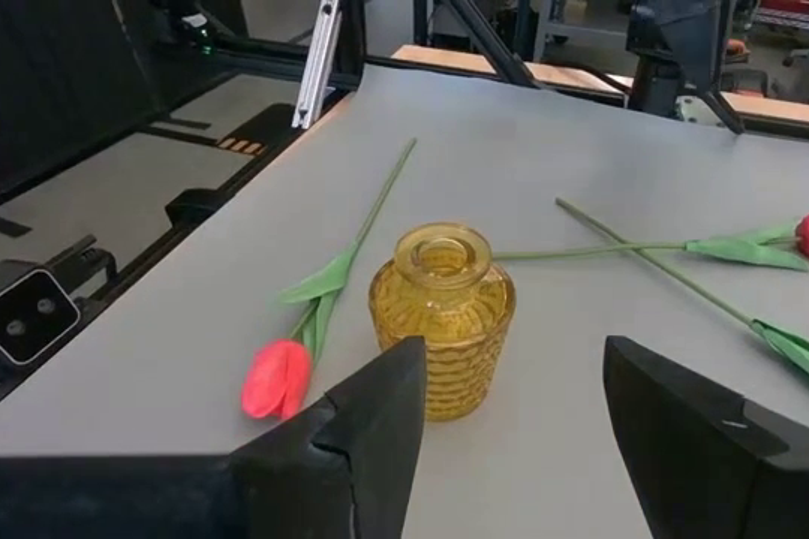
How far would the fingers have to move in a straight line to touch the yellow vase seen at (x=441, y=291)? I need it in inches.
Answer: 4.3
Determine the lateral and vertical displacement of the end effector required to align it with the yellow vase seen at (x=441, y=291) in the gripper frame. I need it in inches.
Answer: left by 0.9, down by 1.1
